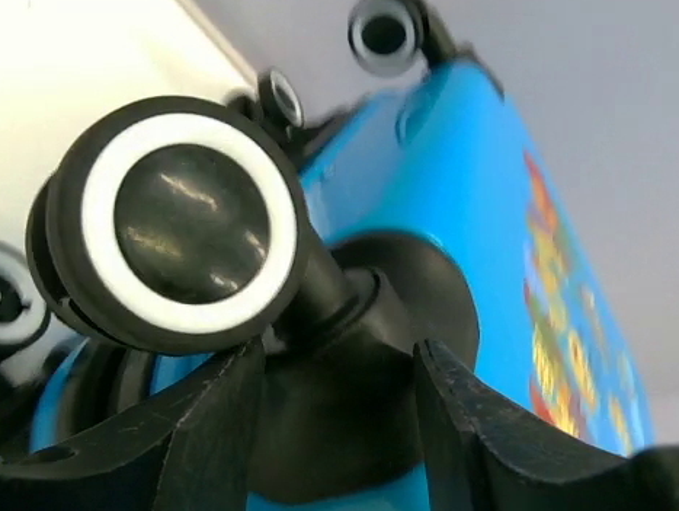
By what amount is the spot at (639, 230) deeper than the wheel located at (185, 223)? Give it in meters.
Answer:
approximately 0.562 m
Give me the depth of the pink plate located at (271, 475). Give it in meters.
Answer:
not visible
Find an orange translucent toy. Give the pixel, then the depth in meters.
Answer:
not in this picture
